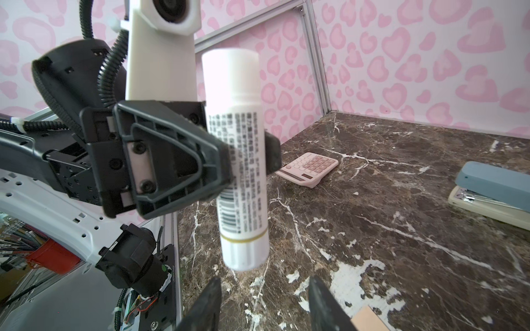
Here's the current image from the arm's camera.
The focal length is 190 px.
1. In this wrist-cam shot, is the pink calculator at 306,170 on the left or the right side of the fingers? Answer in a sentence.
Compared with the jaws, the pink calculator at 306,170 is off to the right.
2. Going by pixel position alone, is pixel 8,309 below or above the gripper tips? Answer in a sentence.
In the image, pixel 8,309 is below the gripper tips.
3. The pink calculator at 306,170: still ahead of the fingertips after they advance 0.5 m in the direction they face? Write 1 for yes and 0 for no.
0
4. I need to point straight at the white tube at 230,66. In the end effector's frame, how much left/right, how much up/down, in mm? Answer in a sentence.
To center the white tube at 230,66 on the tool axis, the gripper moves 11 mm left and 88 mm up.
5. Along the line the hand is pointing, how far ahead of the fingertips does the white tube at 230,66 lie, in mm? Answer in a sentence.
In the gripper's forward direction, the gap from the tips to the white tube at 230,66 measures 16 mm.
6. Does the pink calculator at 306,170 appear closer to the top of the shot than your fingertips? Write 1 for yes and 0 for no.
1.
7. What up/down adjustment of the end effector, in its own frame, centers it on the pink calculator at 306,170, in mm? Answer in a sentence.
The TCP, moving up or down in the gripper's own frame to center on the pink calculator at 306,170, needs to go 147 mm down.
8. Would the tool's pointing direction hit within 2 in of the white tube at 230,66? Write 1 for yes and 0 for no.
0
